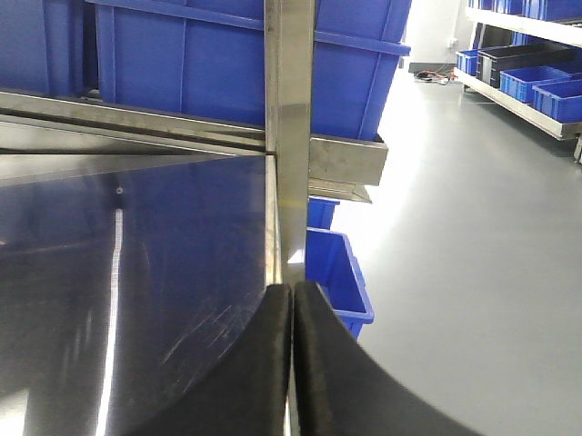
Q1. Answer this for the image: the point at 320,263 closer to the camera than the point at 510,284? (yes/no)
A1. yes

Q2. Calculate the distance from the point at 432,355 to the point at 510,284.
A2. 0.53m

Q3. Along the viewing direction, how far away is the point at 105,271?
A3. 0.38m

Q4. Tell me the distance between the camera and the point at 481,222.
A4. 2.10m

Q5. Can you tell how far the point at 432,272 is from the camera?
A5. 1.75m

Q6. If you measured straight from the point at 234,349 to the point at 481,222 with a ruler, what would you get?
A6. 2.21m

